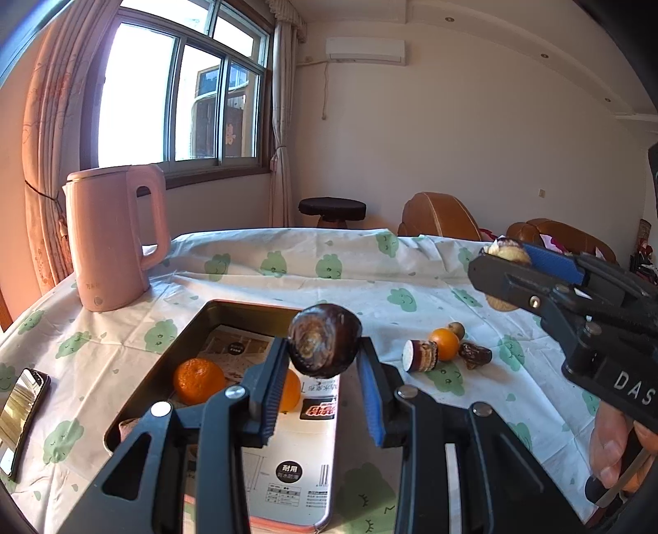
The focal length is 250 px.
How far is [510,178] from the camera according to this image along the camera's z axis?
1912 millimetres

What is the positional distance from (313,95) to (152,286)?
2.571m

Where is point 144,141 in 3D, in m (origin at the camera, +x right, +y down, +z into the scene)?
(-0.949, -0.750, 0.938)

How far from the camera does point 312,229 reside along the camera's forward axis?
0.462 metres

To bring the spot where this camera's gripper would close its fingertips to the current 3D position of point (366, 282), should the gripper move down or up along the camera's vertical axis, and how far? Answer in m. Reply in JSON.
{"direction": "up", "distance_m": 0.033}

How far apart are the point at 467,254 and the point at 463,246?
2.4 cm

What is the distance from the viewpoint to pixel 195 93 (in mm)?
1161

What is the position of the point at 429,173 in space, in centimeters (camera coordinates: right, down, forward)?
(105.6, -106.2, 215.9)

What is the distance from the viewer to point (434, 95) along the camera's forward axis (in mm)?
1787

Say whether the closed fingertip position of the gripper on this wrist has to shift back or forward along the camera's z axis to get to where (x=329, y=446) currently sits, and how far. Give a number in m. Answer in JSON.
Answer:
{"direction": "forward", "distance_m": 0.031}

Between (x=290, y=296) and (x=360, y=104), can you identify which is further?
(x=360, y=104)

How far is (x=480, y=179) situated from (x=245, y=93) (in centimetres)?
239.0

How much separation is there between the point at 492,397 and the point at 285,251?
37.1cm

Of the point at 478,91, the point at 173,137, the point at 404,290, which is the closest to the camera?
the point at 404,290

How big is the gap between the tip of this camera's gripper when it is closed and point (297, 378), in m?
0.086

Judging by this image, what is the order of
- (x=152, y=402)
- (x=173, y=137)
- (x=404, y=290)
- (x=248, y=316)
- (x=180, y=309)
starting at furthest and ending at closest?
(x=173, y=137) → (x=404, y=290) → (x=180, y=309) → (x=248, y=316) → (x=152, y=402)

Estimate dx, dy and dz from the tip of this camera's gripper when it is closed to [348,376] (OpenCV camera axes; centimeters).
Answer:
(2.6, 5.8, 10.2)

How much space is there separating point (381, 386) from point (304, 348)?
41 mm

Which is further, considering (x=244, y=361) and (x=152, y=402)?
(x=244, y=361)

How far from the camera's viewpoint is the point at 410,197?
2.307 metres

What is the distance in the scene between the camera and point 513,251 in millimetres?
99

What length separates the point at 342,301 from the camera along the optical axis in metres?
0.358

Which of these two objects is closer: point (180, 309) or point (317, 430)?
point (317, 430)

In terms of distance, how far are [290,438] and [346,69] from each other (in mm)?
2847

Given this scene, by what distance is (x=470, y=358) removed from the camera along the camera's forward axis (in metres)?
0.229

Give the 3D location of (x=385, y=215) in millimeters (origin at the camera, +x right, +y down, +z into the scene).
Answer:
(646, -664, 2444)

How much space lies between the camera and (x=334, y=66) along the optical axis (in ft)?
6.149
